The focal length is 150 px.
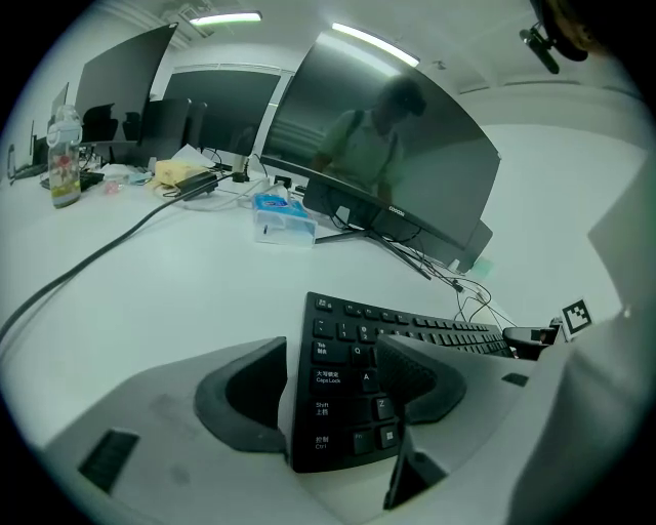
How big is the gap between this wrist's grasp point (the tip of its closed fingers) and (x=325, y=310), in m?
0.023

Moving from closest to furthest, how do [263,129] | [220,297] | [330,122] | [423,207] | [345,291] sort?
1. [220,297]
2. [345,291]
3. [330,122]
4. [423,207]
5. [263,129]

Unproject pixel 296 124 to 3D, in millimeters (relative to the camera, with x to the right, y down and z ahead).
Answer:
(-62, -248, 225)

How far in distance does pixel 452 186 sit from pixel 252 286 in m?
0.479

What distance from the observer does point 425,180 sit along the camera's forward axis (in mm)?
302

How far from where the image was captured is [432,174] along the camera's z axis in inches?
11.69

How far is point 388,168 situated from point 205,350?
386 millimetres

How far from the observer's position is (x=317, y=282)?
0.656ft

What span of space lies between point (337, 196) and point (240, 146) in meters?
0.459

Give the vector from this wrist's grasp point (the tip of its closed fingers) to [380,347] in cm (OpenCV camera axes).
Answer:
(2.2, -0.2, -2.7)

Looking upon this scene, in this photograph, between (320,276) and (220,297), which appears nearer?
(220,297)

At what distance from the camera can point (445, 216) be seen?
349mm

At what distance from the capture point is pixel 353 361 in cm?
9.2

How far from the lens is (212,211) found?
24.5cm

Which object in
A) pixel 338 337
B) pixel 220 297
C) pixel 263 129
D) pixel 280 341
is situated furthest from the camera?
pixel 263 129

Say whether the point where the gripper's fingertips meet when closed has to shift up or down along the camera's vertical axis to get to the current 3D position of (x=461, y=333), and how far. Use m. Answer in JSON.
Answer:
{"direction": "down", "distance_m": 0.033}

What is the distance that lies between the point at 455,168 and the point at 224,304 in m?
0.522

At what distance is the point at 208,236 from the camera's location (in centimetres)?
18.6

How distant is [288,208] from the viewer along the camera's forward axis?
0.230 m

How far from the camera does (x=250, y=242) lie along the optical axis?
0.216 meters

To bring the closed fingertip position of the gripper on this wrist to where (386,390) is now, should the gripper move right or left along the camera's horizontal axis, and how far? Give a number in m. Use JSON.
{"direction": "right", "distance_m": 0.024}

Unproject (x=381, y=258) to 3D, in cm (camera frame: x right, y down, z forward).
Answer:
(11.9, -0.4, 35.4)

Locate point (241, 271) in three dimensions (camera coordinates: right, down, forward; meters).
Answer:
(-0.103, 0.012, 0.163)

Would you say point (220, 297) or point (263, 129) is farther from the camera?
point (263, 129)

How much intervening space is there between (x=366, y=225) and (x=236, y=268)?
0.377 meters

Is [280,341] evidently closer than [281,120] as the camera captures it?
Yes

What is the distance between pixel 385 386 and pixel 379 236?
15.28 inches
